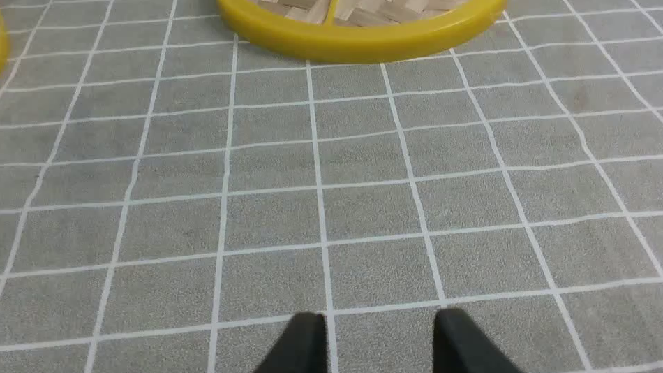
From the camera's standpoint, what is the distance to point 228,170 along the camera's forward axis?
0.35 meters

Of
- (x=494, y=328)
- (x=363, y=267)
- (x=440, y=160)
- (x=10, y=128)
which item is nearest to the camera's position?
(x=494, y=328)

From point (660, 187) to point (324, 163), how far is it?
17.3 cm

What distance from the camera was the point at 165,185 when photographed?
0.34 meters

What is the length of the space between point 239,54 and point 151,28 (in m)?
0.08

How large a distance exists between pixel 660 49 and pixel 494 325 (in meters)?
0.26

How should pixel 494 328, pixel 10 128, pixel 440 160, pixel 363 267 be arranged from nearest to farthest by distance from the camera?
pixel 494 328
pixel 363 267
pixel 440 160
pixel 10 128

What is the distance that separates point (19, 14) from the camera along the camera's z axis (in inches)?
19.77

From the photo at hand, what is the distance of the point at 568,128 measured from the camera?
14.03 inches

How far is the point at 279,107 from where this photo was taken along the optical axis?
1.278 ft

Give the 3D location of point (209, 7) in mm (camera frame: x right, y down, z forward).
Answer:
(-94, -138, 495)

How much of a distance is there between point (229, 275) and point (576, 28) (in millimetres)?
307

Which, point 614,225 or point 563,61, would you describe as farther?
point 563,61

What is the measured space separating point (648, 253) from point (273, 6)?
0.29 metres

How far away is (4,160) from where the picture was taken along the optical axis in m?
0.36

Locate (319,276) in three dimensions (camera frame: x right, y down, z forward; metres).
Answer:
(-0.005, 0.041, 0.285)

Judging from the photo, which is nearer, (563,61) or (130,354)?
(130,354)

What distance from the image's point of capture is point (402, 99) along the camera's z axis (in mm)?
387

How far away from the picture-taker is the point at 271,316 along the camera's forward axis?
270mm

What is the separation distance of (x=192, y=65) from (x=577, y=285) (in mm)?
285

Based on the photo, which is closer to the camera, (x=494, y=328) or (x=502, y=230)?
(x=494, y=328)

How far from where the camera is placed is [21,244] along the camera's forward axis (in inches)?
12.27

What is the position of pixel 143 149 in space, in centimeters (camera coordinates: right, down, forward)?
(-10.7, -2.1, 36.4)
